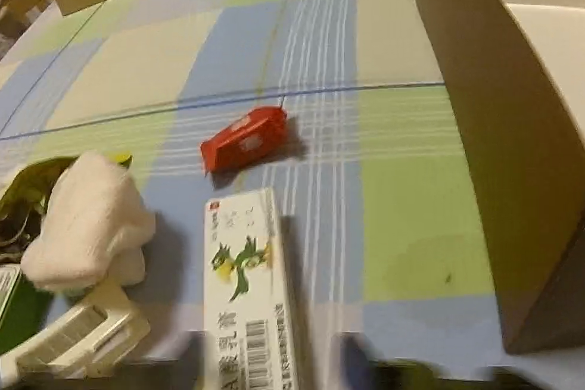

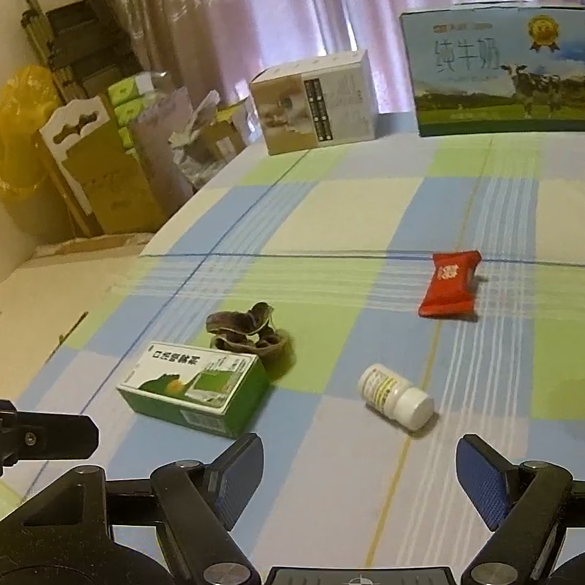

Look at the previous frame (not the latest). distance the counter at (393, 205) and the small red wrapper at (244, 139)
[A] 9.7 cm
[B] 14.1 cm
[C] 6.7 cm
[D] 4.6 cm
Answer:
A
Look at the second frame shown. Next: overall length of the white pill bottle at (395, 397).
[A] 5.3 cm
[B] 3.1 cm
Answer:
A
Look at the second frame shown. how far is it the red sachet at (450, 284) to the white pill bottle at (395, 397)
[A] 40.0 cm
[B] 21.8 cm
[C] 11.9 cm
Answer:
C
